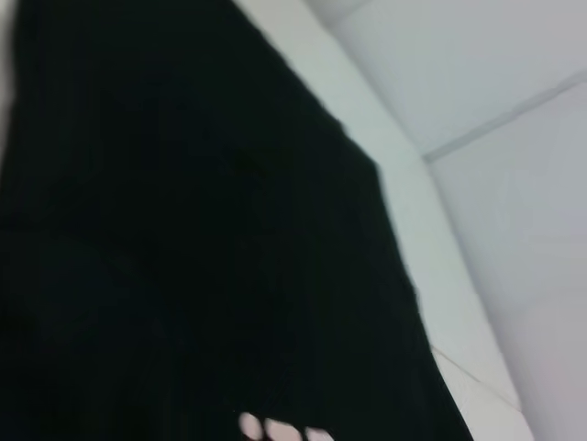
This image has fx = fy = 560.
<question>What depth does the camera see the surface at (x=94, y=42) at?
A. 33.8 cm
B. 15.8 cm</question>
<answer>A. 33.8 cm</answer>
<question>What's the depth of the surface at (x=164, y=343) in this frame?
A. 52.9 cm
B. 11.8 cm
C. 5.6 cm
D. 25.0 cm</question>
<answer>D. 25.0 cm</answer>
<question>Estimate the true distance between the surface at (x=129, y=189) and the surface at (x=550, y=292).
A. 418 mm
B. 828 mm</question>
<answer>B. 828 mm</answer>
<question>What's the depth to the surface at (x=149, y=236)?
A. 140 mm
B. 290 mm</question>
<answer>B. 290 mm</answer>
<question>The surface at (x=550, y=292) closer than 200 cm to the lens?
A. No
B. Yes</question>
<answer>B. Yes</answer>
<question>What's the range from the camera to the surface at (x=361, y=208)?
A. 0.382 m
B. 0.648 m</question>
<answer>B. 0.648 m</answer>
